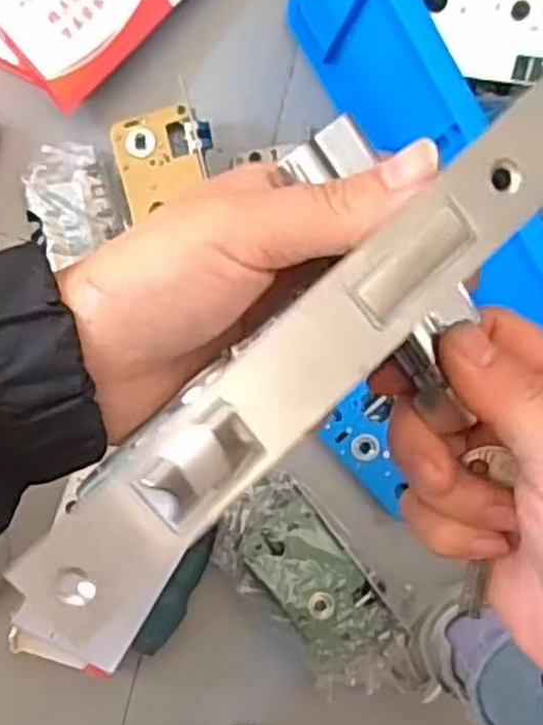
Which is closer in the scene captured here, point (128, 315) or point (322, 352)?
point (322, 352)

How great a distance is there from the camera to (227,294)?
20.3cm

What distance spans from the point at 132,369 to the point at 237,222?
0.151 feet

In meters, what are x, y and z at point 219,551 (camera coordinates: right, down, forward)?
(-0.042, 0.154, 0.617)

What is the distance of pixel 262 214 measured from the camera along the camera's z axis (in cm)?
20.3

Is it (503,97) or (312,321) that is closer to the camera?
(312,321)

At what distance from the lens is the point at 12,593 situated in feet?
2.00

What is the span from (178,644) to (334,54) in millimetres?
485

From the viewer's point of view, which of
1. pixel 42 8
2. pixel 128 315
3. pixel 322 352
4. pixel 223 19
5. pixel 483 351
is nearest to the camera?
pixel 322 352

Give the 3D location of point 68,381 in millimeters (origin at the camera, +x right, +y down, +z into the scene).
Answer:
(-52, 5, 197)

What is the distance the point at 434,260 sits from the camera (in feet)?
0.61

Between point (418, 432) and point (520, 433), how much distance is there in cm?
2.8

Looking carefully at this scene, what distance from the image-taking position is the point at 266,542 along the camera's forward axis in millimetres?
618

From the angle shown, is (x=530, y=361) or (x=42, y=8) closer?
(x=530, y=361)

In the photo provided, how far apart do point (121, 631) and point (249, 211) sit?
1.542ft

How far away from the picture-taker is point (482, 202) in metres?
0.19

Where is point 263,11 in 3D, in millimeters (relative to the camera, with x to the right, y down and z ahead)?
(-10, -273, 674)

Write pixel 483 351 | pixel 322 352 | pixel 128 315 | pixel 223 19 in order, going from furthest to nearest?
1. pixel 223 19
2. pixel 483 351
3. pixel 128 315
4. pixel 322 352

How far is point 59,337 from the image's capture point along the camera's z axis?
19.5 cm

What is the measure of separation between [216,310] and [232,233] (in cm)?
1.9

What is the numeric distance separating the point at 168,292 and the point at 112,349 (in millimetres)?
21

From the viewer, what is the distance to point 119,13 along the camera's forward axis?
1.997 feet

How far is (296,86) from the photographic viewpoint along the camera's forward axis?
0.68m
